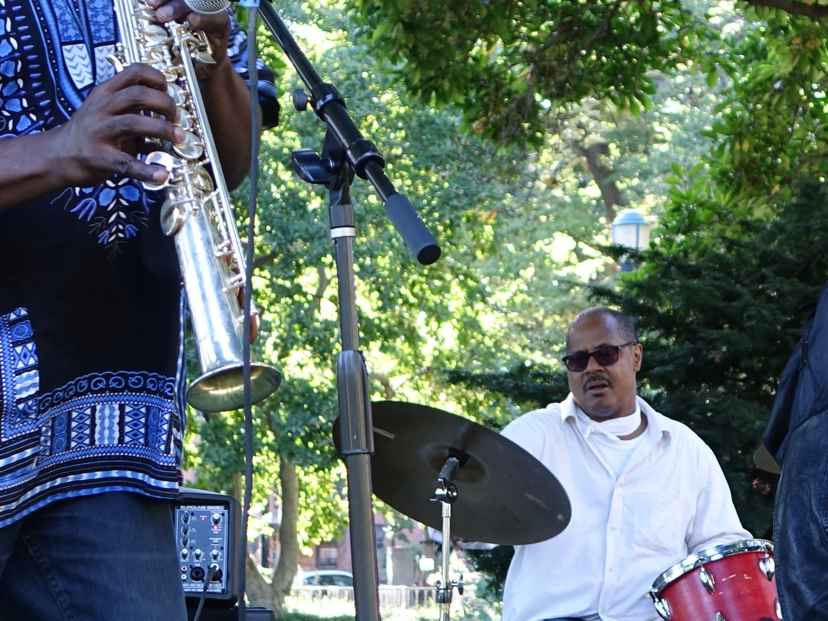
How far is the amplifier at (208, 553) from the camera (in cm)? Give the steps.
Edge pixels: (207, 491), (208, 602)
Real span ≈ 29.5 cm
Apparent span = √((208 - 207)² + (602 - 491)²) = 111 px
Focal length ≈ 1900 px
Depth = focal length × real span / apparent span = 1900 × 29.5 / 111 = 505.0 cm
